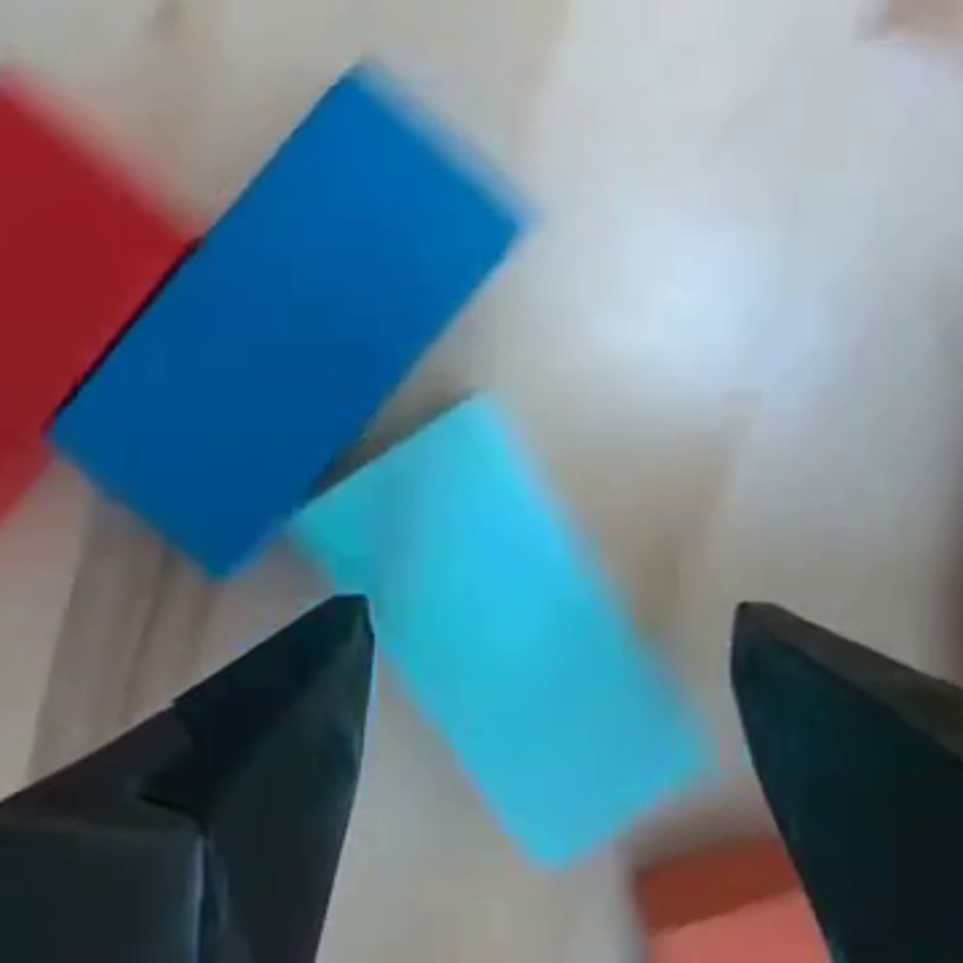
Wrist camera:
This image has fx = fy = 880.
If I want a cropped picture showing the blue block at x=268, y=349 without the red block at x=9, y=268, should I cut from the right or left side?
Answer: left
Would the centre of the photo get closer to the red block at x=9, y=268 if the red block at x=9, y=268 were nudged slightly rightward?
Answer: yes
